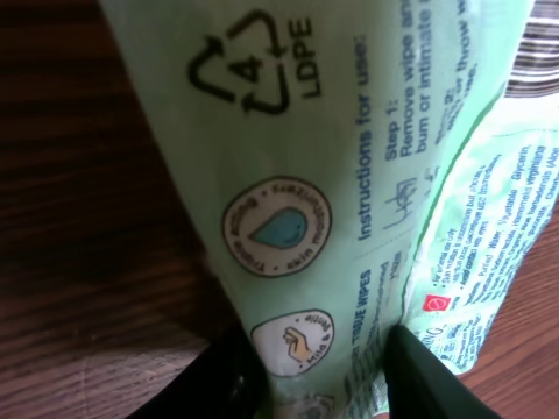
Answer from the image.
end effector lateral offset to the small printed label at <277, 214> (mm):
left by 6
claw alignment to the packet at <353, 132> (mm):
right by 7, then up by 57
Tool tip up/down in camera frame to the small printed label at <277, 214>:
up
